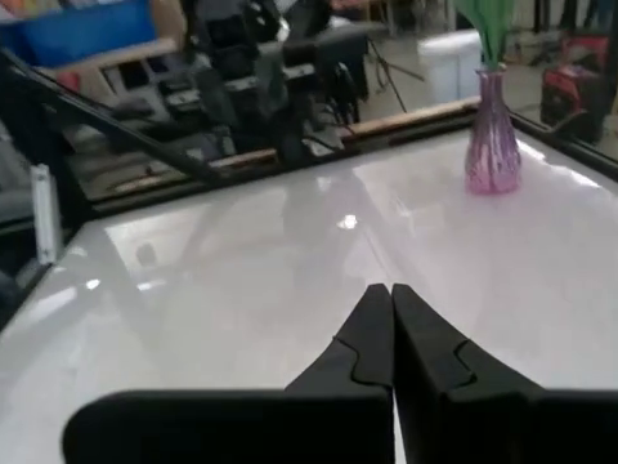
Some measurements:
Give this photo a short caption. Robot gripper over a glossy table in a cluttered workspace
Tell me the distance between the surface at x=74, y=49 and the surface at x=326, y=335. A rough figure will do. 243 centimetres
what depth is the pink vase at pixel x=492, y=152 at
A rough figure will do. 49 centimetres
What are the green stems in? A pink-purple vase.
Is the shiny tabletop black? No, it's white.
The surface at x=331, y=154 — depth? A rough figure will do. 72 centimetres
Not the pixel distance, the real one: how far is the pink vase at pixel x=492, y=152 from the surface at x=471, y=219? A rough figure will do. 9 centimetres
